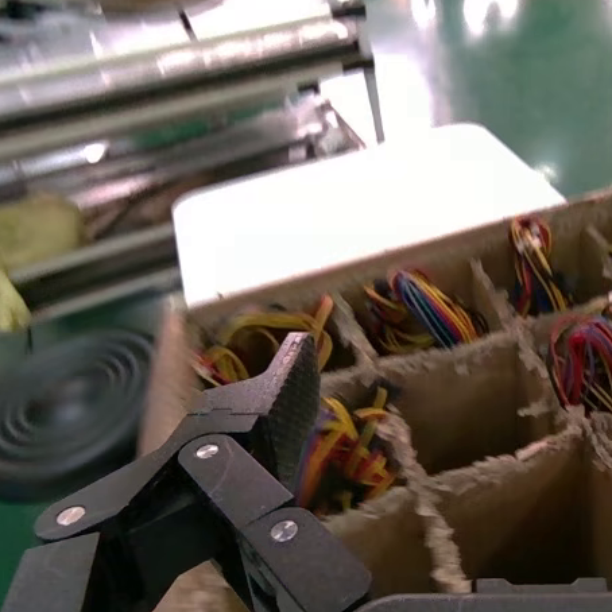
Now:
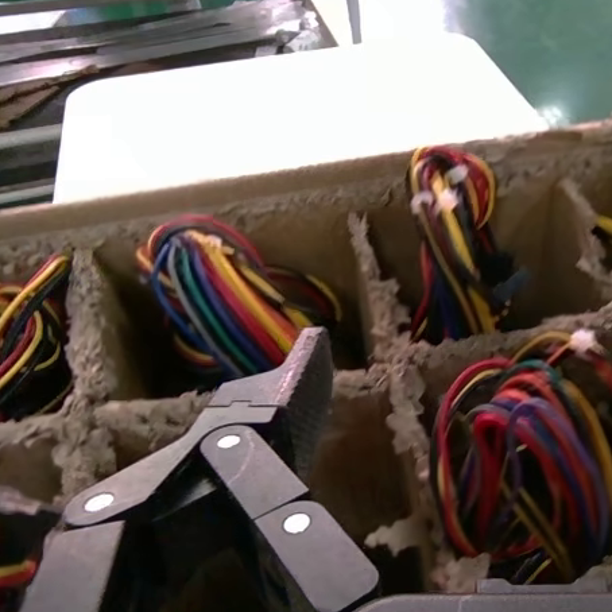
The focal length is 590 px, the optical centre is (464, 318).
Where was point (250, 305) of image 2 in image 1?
[441, 305]
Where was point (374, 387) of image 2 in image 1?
[511, 341]
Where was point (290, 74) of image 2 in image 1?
[343, 172]
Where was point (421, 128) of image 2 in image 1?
[456, 203]
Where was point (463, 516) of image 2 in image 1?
[566, 394]
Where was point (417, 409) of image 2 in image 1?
[533, 349]
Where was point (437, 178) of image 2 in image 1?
[527, 232]
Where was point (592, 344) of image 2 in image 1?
out of view
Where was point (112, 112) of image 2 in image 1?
[211, 218]
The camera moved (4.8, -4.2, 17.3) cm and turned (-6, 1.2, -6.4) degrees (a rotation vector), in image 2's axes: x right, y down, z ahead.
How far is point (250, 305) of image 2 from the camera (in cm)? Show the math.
Match in image 1: (441, 305)
Lens distortion: small
Without the rotation = (441, 305) rotated by (6, -1.2, 6.4) degrees = (433, 240)
Parallax in x = 433 − 250 = 183 px
Pixels from centre = 433 − 464 = -31 px
Depth = (focal length × move right − pixels from centre × move ahead) ÷ parallax = (590 × 4.8 − (-31) × 17.3) ÷ 183 = (2832 − (-536.3)) ÷ 183 = 3368.3 ÷ 183 = 18.4 cm
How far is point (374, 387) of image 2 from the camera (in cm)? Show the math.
Match in image 1: (511, 341)
Lens distortion: small
Without the rotation = (511, 341) rotated by (6, -1.2, 6.4) degrees = (499, 284)
Parallax in x = 499 − 374 = 125 px
Pixels from centre = 499 − 464 = 35 px
Depth = (focal length × move right − pixels from centre × move ahead) ÷ parallax = (590 × 4.8 − 35 × 17.3) ÷ 125 = (2832 − 605.5) ÷ 125 = 2226.5 ÷ 125 = 17.8 cm
